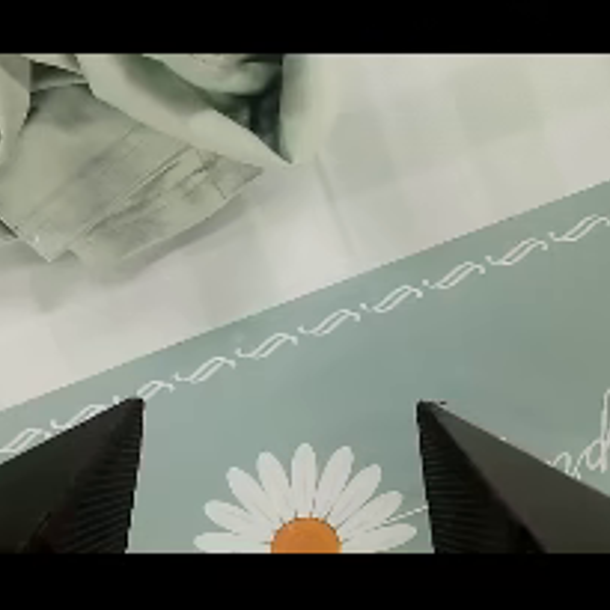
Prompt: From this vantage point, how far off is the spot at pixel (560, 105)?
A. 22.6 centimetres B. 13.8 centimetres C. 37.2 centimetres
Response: C.

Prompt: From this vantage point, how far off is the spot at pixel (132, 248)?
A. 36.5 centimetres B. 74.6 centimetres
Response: A.

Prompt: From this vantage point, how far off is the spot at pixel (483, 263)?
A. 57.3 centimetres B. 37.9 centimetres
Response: B.

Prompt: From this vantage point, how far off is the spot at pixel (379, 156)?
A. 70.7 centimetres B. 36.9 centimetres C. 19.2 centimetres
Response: B.

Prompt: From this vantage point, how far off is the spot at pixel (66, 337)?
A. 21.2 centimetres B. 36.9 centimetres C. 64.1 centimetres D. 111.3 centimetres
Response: B.

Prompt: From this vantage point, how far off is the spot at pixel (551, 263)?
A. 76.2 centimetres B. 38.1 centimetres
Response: B.

